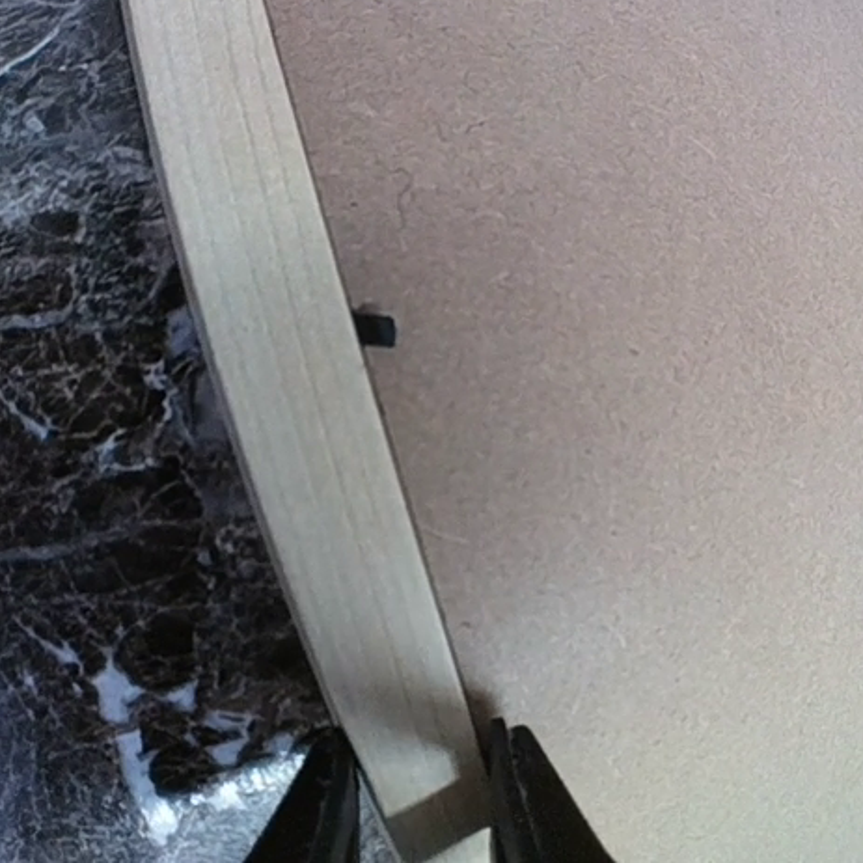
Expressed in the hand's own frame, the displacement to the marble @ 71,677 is 2.3 inches left, 0.4 inches up and 0.1 inches forward.
